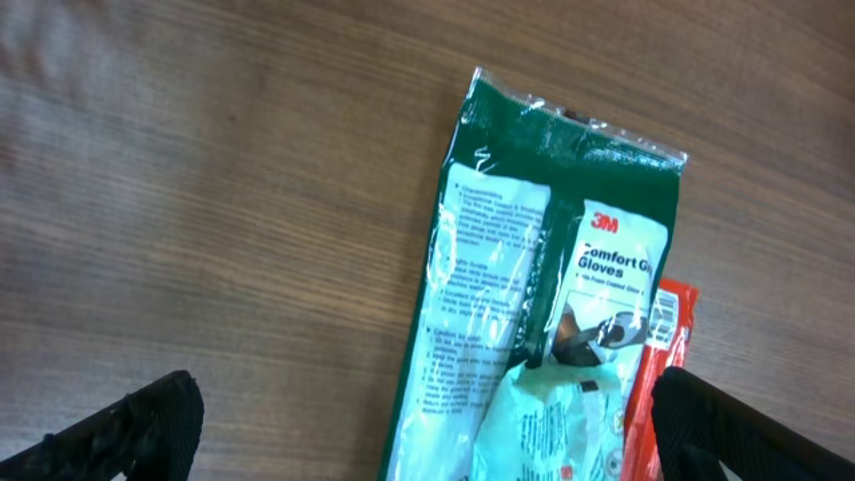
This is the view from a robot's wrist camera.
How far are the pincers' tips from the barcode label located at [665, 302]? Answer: 0.195 meters.
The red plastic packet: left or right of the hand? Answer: Right.
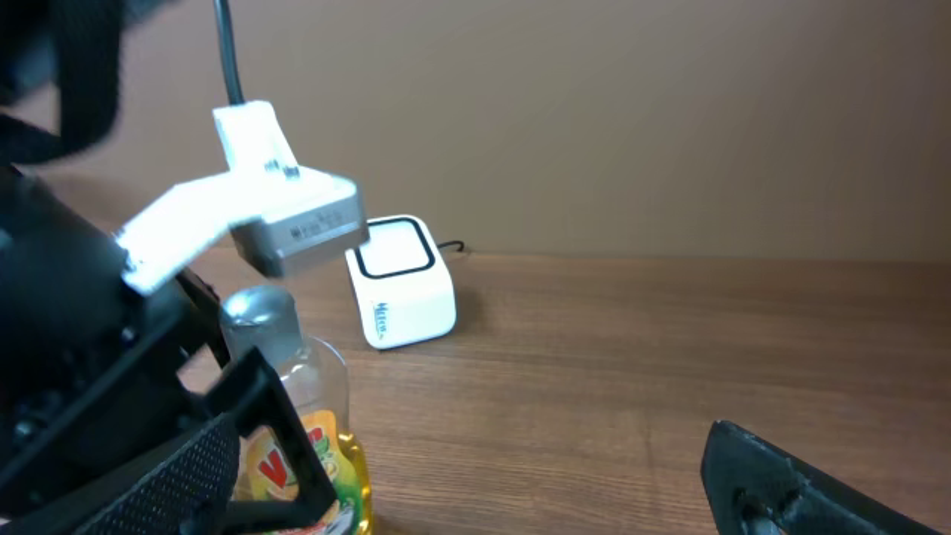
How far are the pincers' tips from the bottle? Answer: 0.106 meters.
